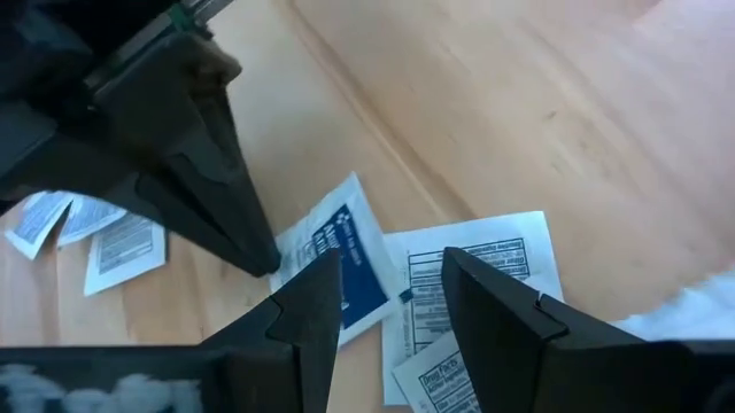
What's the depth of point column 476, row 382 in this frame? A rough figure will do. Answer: Maybe 4 in.
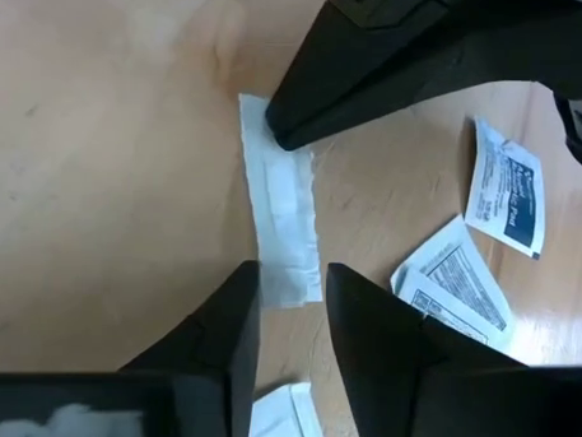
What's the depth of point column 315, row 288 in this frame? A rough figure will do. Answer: Maybe 5 in.
